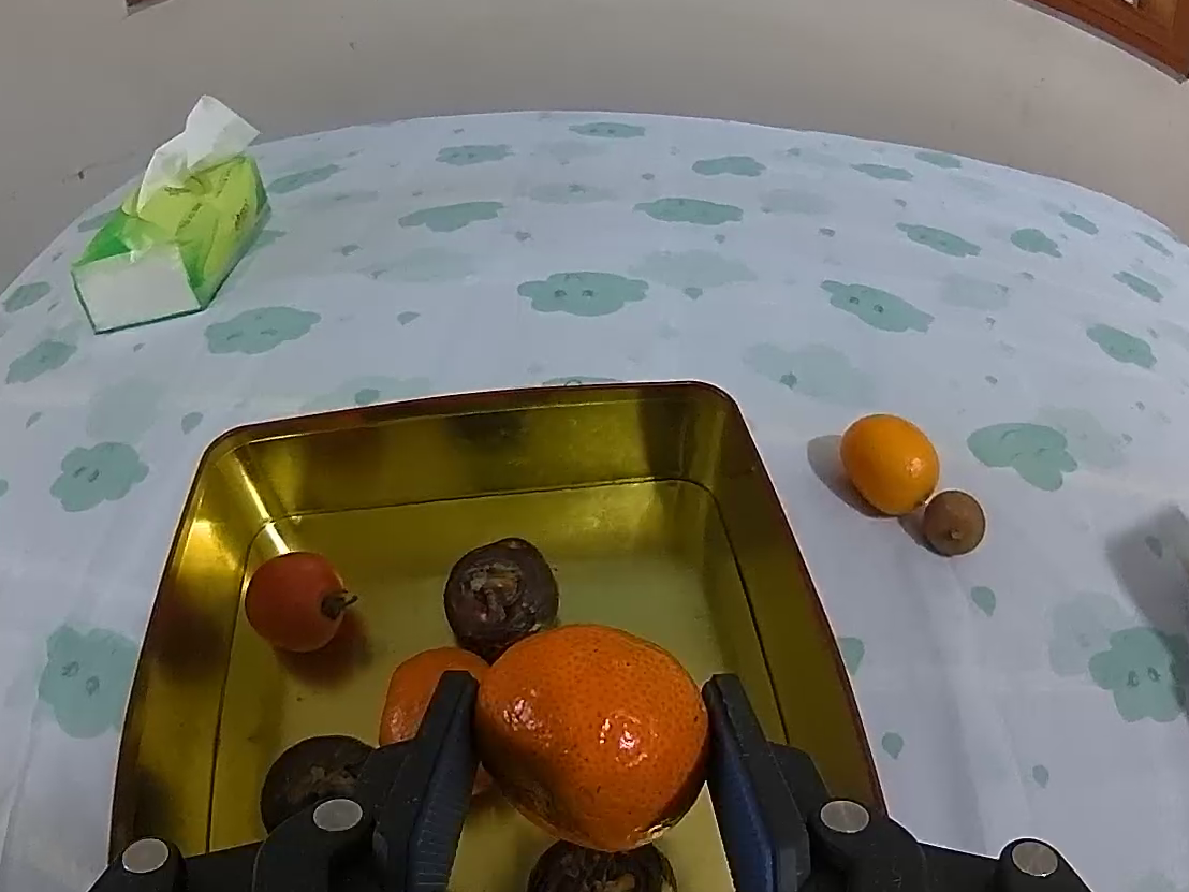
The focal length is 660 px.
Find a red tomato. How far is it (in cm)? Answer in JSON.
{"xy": [295, 602], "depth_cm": 18.3}
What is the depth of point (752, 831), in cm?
7.6
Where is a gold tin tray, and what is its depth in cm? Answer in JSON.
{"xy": [478, 436], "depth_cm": 21.3}
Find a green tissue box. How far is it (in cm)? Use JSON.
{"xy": [177, 243], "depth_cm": 30.2}
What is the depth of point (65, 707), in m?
0.178
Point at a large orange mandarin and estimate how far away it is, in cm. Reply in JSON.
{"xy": [592, 736], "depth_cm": 9.7}
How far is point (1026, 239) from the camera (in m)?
0.423
